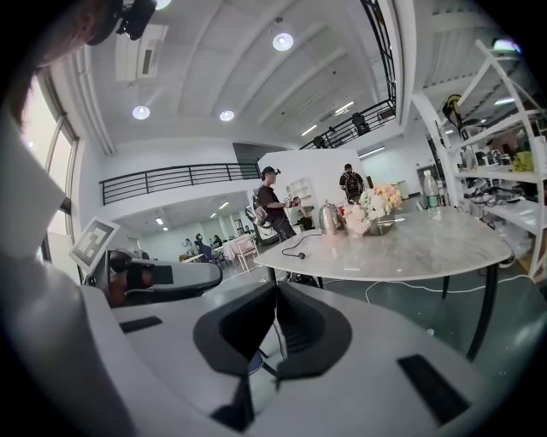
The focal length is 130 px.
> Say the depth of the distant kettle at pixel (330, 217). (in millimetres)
683
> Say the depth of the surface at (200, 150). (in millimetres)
4329
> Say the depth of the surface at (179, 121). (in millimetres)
3738
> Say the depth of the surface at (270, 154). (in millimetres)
5087
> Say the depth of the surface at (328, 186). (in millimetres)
3725
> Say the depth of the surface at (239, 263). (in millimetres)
3427
